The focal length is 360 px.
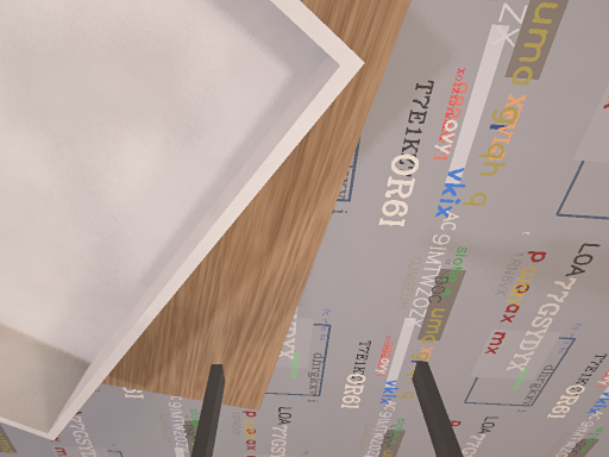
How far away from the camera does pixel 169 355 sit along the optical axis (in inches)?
11.41

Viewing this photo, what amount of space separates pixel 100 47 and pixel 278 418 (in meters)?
0.316

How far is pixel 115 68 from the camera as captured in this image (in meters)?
0.179

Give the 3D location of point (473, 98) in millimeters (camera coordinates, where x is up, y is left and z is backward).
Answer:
(68, -89, -190)

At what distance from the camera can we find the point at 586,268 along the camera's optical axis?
246 millimetres

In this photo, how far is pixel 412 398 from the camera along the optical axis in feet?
1.047

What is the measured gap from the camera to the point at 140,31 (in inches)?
6.72

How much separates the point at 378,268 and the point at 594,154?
13.9 cm

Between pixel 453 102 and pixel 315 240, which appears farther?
pixel 315 240

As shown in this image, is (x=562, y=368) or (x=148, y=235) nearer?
(x=148, y=235)

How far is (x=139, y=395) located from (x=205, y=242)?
22.8cm

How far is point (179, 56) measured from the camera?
17.6cm

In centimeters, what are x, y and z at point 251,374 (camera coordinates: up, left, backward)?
(-12.1, 4.4, -30.2)

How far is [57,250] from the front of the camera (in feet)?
0.769

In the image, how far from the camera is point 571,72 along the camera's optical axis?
0.183 meters

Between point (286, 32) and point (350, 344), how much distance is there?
22.0cm

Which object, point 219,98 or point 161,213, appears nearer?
point 219,98
